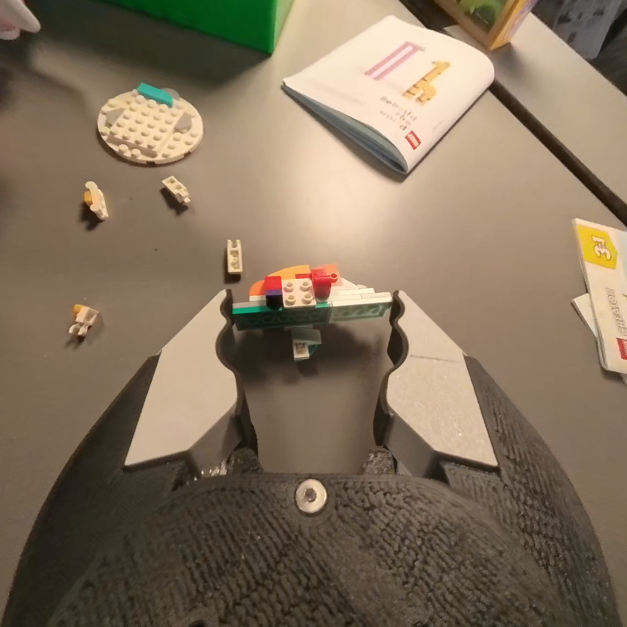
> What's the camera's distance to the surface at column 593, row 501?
~14.8 centimetres
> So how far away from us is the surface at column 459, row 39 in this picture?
~28.2 centimetres
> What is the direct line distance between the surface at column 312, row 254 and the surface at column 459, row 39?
~32.1 centimetres
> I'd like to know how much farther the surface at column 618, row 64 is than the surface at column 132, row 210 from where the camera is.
~168.7 centimetres
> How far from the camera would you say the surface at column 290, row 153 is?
~19.4 centimetres
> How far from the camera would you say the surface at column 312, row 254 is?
~17.0 centimetres
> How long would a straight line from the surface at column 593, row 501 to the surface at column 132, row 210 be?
~31.6 centimetres
